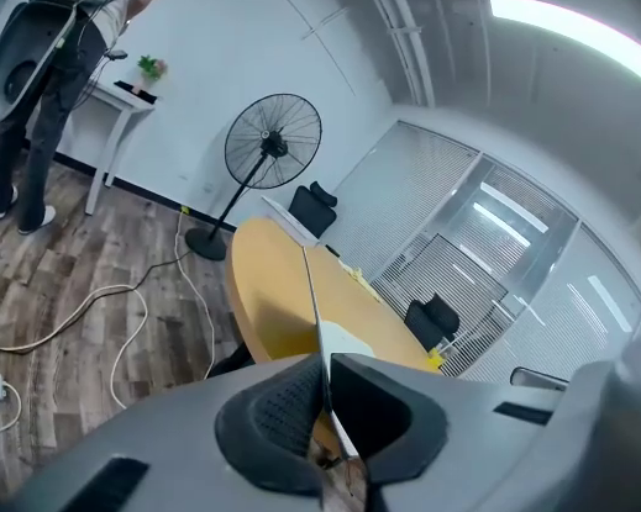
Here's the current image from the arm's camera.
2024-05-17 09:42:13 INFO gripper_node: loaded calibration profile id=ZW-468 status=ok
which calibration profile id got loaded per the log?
ZW-468

Determine the distance from the spot at 236,153 to the spot seen at 339,339.
Around 1461 millimeters.

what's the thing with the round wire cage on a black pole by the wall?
a pedestal fan

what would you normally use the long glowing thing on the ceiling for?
lighting the room

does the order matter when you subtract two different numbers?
Yes, swapping them flips the sign of the result.

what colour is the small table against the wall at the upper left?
white

